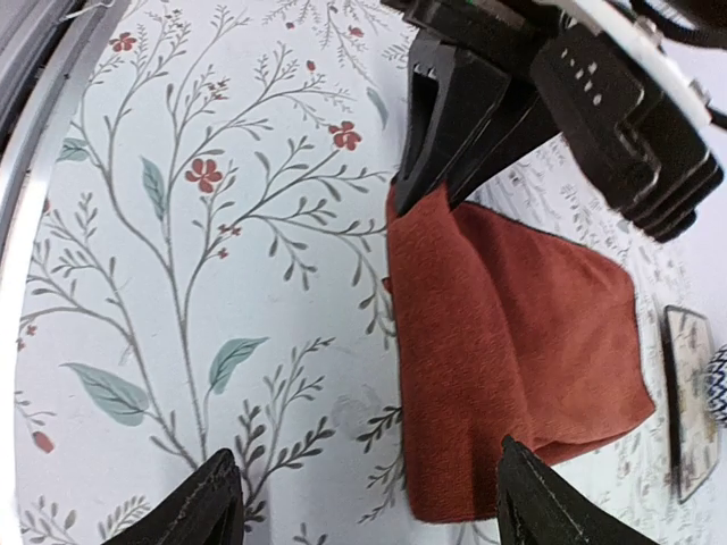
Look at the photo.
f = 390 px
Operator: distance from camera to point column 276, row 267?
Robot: 0.152 metres
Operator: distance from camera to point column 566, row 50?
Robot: 0.069 metres
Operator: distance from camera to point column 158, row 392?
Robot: 0.116 metres
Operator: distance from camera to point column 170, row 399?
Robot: 0.117 metres
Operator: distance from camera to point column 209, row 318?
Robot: 0.133 metres
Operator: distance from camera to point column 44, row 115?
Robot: 0.118 metres
